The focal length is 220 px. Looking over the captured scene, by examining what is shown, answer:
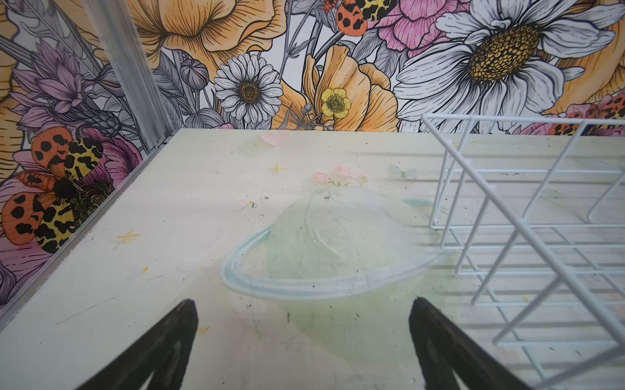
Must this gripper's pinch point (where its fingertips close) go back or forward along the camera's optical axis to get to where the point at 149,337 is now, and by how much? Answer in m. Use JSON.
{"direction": "back", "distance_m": 0.024}

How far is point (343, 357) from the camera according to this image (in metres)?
0.165

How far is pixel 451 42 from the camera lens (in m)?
0.367

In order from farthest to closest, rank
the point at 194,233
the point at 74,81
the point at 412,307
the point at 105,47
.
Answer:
the point at 105,47 > the point at 74,81 > the point at 194,233 > the point at 412,307

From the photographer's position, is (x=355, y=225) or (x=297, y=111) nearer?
(x=355, y=225)

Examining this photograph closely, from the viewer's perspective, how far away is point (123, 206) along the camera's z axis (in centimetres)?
27.6

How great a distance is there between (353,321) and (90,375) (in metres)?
0.195

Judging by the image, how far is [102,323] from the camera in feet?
0.589

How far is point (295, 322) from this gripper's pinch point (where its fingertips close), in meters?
0.104

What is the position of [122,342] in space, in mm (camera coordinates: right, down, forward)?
(-141, 112, 171)

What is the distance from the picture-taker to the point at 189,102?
1.422 ft

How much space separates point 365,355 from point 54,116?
42.5 centimetres

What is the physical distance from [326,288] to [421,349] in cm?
12.0

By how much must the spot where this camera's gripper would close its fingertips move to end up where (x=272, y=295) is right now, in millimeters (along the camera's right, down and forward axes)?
(-29, 40, 104)

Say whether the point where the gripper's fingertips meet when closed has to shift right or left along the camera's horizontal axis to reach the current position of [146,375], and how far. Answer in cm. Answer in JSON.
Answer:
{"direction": "left", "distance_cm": 4.6}

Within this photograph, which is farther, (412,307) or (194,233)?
(194,233)

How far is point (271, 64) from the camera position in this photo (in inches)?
15.41

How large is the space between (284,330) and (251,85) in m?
0.381

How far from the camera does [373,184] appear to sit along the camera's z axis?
1.034 ft

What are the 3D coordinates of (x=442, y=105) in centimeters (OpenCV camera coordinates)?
(27.1, -15.2, 43.1)

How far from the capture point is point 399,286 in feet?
0.678

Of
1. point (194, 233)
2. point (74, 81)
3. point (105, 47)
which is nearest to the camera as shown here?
point (194, 233)

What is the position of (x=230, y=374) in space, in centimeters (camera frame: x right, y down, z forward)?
(-5.3, 12.5, 15.7)

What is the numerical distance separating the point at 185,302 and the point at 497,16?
20.76 inches

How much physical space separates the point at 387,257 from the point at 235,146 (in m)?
0.292

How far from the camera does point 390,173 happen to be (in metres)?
0.335

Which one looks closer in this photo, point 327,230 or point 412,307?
point 412,307
